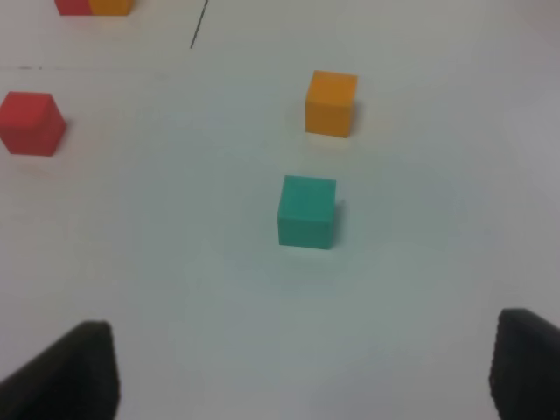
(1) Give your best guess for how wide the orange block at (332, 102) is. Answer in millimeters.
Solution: 42 millimeters
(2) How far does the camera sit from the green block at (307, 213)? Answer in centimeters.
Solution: 38.7 centimeters
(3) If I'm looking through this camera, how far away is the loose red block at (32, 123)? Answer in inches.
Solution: 17.8 inches
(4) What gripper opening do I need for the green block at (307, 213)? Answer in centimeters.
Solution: 4.1 centimeters
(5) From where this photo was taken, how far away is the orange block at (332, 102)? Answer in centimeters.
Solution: 45.6 centimeters
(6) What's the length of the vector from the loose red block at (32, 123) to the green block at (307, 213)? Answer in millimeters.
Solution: 251 millimeters
